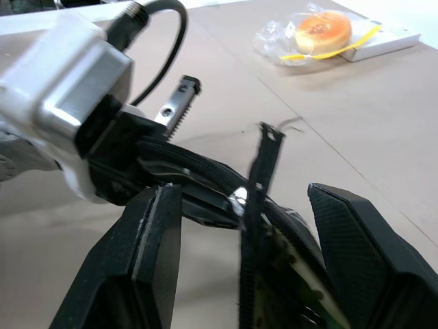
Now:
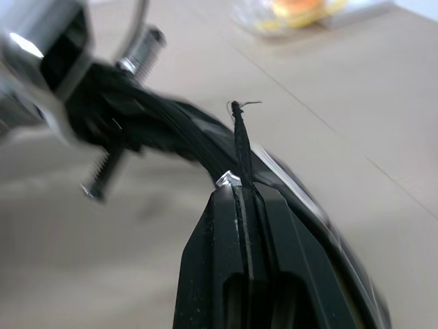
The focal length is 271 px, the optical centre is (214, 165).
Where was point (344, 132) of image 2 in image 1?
[372, 178]
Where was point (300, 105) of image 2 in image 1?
[323, 145]
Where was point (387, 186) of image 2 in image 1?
[423, 246]
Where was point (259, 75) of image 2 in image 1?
[280, 107]
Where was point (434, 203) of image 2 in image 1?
out of view
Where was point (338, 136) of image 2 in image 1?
[365, 183]
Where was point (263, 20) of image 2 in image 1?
[285, 49]
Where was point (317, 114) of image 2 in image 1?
[342, 155]
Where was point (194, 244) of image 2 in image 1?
on the gripper
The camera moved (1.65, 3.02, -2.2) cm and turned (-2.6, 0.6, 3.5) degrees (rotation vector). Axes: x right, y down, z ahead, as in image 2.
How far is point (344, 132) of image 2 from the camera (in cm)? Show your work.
Same point in image 1: (372, 178)
Lens distortion: small
With the camera's turn undone = (372, 178) rotated by (2.6, -0.6, -3.5) degrees = (368, 156)
Shift in x = 368 − 344 = 24 px
Pixels from centre = 368 − 214 = 154 px
Depth = (focal length × move right − pixels from centre × move ahead) / shift = (271 × 1.65 − 154 × (-2.2)) / 24 = (447.15 − (-338.8)) / 24 = 785.95 / 24 = 32.7 cm
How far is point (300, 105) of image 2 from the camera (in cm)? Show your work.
Same point in image 1: (323, 145)
Lens distortion: small
With the camera's turn undone = (323, 145) rotated by (2.6, -0.6, -3.5) degrees = (318, 126)
Shift in y = 126 − 105 = 21 px
Pixels from centre = 126 − 165 = -39 px
Depth = (focal length × move down − pixels from centre × move ahead) / shift = (271 × 3.02 − (-39) × (-2.2)) / 21 = (818.42 − 85.8) / 21 = 732.62 / 21 = 34.9 cm
